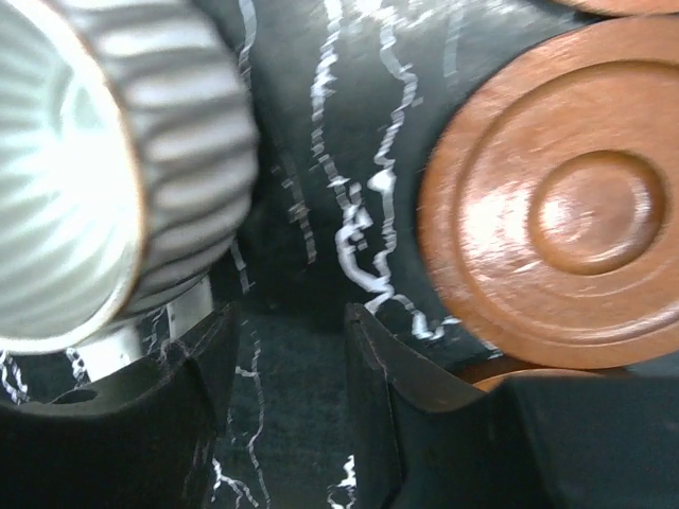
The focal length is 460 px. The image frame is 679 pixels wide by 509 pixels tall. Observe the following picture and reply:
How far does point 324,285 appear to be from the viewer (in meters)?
0.175

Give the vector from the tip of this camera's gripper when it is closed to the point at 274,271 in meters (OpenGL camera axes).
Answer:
(-0.008, 0.012, -0.027)

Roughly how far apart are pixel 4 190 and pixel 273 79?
0.319 feet

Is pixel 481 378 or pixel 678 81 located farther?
pixel 481 378

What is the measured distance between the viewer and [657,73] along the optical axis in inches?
5.16

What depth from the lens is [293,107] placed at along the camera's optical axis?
0.502 ft

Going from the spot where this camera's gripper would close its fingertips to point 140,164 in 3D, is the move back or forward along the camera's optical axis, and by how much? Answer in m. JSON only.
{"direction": "back", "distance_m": 0.062}

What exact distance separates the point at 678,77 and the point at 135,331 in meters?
0.207

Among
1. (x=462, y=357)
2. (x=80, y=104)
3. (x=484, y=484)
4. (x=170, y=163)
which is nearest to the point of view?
(x=484, y=484)

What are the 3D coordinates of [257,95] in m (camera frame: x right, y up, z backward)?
(-0.028, 0.053, -0.153)

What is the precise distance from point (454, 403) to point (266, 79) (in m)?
0.122

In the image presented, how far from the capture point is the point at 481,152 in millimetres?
143

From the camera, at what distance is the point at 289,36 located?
0.478 ft

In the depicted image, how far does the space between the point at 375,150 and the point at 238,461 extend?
156 millimetres

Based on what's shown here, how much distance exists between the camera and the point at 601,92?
0.134 meters

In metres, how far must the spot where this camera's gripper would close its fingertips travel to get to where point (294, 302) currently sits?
0.031

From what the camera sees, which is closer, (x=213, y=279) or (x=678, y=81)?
(x=678, y=81)

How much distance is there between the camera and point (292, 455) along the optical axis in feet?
0.678

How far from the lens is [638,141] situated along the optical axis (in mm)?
138

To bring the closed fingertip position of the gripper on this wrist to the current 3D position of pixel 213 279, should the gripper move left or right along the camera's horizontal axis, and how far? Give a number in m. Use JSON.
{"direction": "left", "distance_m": 0.033}

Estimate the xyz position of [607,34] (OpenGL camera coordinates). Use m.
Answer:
(0.072, 0.059, -0.128)

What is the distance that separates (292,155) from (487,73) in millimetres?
67

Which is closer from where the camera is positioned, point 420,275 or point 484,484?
point 484,484

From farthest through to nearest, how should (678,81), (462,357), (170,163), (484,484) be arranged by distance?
1. (462,357)
2. (678,81)
3. (170,163)
4. (484,484)

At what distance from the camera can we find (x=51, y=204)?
0.518 feet

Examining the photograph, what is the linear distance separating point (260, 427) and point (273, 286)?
71 millimetres

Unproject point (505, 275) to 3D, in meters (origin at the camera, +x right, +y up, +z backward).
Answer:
(0.055, -0.007, -0.156)
